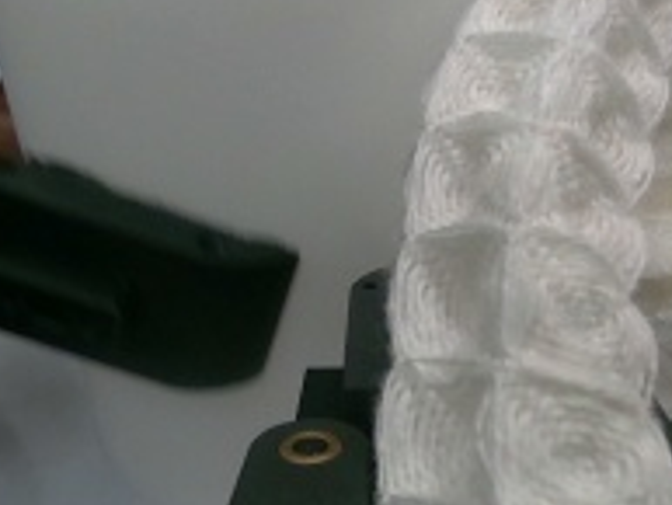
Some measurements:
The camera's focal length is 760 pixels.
Give me the range from the camera to point 597,5. (Unit: metres)
Roughly 0.082 meters
camera to the white waffle-weave cloth at pixel 590,329 distance pls
(Unit: metres)
Roughly 0.066 meters
Camera-to-point 537,440 range, in metres?
Roughly 0.063 meters
Let me know the depth of point 423,447. (Unit: metres)
Roughly 0.067 meters
depth of point 99,475
(Unit: metres)
Roughly 0.221 meters
